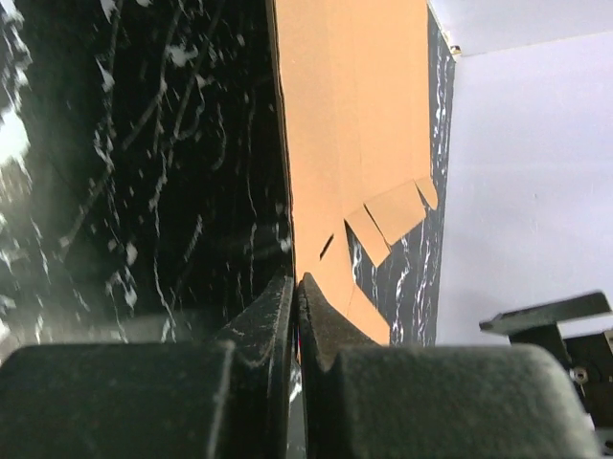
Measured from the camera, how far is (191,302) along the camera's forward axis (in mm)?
220

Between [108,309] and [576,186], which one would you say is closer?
[108,309]

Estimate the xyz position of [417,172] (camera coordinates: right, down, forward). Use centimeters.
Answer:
(17.6, -8.9, 56.2)

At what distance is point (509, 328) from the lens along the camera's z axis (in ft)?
1.200

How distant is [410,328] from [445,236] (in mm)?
253

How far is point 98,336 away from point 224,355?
0.167m

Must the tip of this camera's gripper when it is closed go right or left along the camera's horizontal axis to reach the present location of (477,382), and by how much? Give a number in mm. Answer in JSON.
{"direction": "right", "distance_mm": 17}

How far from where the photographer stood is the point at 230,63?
235 mm

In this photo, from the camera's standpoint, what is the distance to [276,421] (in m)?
0.062

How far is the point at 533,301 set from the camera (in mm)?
682

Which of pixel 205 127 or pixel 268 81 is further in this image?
pixel 268 81

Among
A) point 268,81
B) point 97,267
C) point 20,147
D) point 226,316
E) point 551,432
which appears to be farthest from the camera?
point 268,81

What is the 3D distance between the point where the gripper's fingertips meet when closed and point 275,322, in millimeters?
59

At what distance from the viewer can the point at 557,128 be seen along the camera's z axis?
27.27 inches

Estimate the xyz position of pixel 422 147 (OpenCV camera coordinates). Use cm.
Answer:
(19.3, -13.2, 58.5)

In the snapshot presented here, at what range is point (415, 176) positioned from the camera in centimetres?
55.8

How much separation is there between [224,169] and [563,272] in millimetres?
684

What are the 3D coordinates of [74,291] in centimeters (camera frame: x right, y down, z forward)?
(-9.9, 2.6, 16.4)

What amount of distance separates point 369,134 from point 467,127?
463 millimetres

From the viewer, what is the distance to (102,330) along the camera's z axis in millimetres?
175

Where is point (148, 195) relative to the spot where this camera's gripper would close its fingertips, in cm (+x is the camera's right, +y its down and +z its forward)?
(-7.6, -3.8, 4.3)

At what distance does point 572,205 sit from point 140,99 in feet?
2.453

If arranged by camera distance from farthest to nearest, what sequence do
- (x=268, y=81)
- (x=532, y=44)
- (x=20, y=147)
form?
(x=532, y=44)
(x=268, y=81)
(x=20, y=147)

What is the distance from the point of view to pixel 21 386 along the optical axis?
0.031 m

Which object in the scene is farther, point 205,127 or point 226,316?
point 226,316

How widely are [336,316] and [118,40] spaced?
0.166m

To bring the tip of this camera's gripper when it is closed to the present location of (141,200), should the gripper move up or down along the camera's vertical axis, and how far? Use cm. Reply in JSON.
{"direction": "up", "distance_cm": 3.5}
